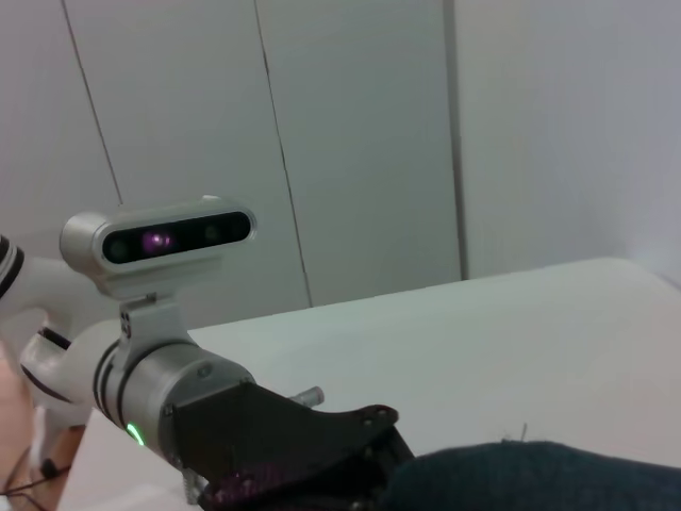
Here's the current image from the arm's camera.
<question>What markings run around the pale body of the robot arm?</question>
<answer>Dark bands ring the pale arm at several of its joints.</answer>
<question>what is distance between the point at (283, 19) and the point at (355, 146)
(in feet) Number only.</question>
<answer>1.0</answer>
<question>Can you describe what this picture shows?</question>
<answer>A pale robot arm with a camera and a black gripper reaches over a white table, with a dark fabric-like shape at the bottom edge and pale panels behind.</answer>
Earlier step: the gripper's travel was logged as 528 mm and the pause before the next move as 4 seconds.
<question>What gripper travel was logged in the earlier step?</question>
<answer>528 mm</answer>
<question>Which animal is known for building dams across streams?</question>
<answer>The beaver</answer>
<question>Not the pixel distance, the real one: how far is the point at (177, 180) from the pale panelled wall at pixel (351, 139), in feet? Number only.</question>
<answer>1.3</answer>
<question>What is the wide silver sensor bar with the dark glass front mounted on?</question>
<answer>The robot arm</answer>
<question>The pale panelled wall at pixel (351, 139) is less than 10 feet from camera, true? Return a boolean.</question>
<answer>True</answer>
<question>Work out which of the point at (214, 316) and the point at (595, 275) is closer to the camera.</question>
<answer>point at (595, 275)</answer>
